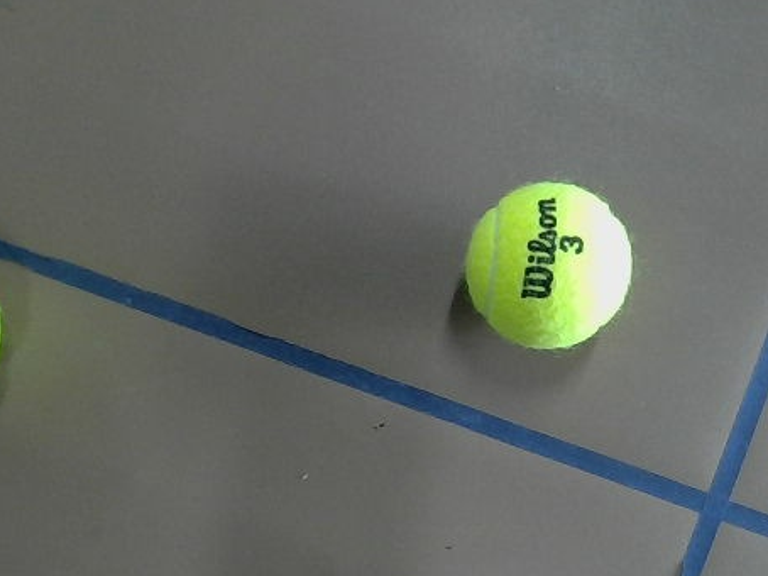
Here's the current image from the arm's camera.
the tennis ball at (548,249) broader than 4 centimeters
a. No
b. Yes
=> b. Yes
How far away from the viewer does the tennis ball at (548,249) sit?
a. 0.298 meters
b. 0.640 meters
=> a. 0.298 meters
